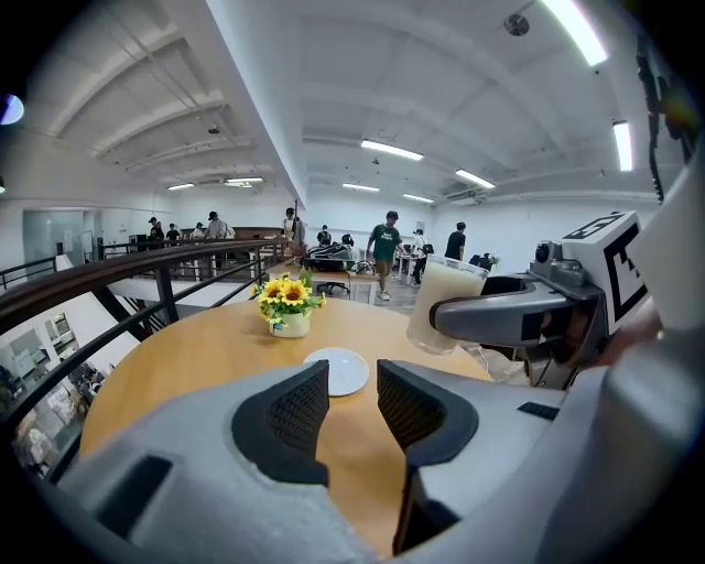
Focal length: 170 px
dish in view - yes
cup position in the image - [425, 316]
